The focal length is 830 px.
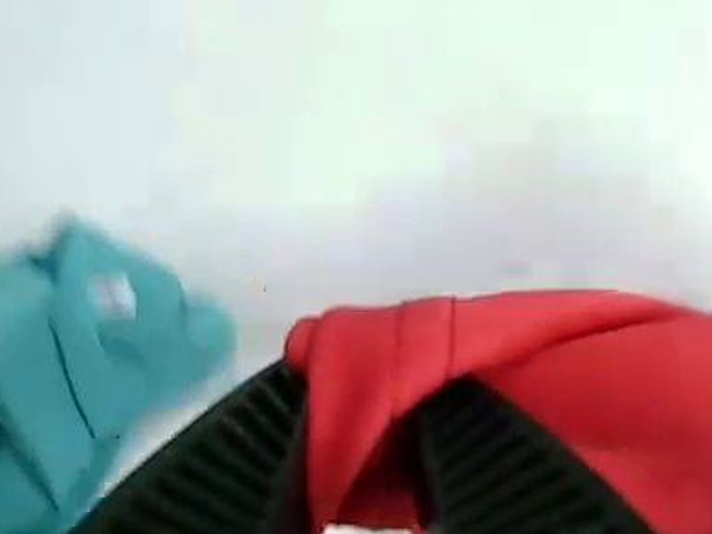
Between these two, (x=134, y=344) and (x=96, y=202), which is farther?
(x=96, y=202)

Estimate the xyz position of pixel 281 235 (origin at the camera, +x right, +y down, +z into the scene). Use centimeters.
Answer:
(-3.5, -1.5, 39.6)

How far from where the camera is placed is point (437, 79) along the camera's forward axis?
16.68 inches

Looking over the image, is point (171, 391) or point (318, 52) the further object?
point (318, 52)

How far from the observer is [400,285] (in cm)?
37.7

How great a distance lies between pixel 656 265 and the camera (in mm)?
364

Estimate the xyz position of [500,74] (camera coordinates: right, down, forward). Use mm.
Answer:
(74, -99, 420)

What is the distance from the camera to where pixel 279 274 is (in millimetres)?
387

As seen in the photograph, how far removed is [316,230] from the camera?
1.296ft

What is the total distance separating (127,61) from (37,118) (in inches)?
2.18

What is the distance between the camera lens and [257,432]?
0.113m

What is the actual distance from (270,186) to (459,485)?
12.58 inches

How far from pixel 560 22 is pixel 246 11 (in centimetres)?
17.2

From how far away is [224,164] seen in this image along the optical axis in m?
0.418

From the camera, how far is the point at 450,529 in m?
0.093

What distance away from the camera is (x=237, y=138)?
16.71 inches

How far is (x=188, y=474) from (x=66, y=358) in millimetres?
242

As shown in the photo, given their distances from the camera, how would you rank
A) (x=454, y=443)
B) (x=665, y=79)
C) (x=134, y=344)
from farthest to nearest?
(x=665, y=79) > (x=134, y=344) > (x=454, y=443)

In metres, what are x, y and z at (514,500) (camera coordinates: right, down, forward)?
(0.018, 0.027, 0.096)

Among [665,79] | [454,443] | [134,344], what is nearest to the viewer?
[454,443]

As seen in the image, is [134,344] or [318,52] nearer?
[134,344]

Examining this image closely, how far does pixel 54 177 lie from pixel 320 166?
0.135m

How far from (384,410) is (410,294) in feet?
0.825
